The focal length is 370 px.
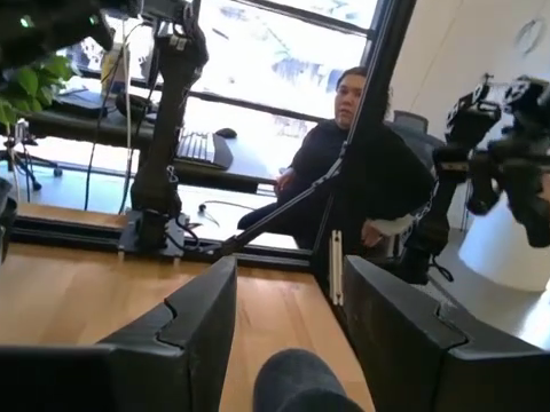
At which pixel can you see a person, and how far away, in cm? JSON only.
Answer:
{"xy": [319, 151], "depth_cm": 141.8}

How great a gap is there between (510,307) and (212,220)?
2.818 metres

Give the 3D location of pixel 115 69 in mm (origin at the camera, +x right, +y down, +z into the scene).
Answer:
(-582, -498, 1321)

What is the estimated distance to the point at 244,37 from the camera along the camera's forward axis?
3.241 metres

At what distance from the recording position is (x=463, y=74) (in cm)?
301.3

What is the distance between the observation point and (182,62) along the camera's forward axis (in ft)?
2.038

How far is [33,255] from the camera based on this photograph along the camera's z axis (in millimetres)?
641

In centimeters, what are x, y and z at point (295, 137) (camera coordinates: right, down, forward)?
(19.2, -67.4, 369.6)

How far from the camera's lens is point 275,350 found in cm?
57.5

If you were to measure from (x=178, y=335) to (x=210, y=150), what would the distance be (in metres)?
1.245

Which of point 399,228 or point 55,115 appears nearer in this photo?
point 55,115

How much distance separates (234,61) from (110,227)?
2870 millimetres

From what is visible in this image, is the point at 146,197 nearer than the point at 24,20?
No

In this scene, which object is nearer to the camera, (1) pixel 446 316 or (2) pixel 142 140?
(1) pixel 446 316

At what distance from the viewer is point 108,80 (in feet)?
4.266

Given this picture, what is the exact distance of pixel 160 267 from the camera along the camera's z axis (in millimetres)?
706

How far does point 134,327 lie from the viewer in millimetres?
64

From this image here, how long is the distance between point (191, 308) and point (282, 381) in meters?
0.441
